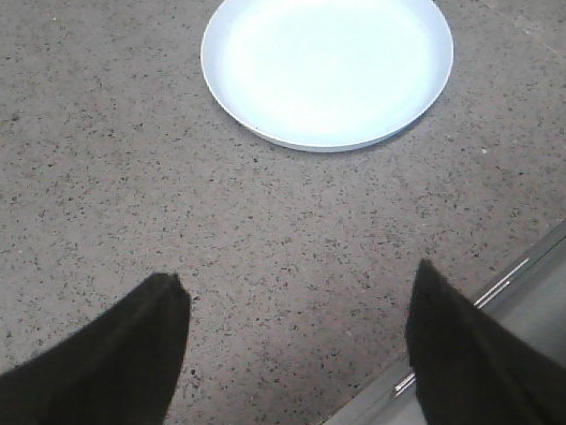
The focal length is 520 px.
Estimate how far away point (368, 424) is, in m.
0.274
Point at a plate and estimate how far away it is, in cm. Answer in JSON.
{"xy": [326, 55], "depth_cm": 40.2}
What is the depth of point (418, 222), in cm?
33.2
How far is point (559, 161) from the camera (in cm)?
35.0
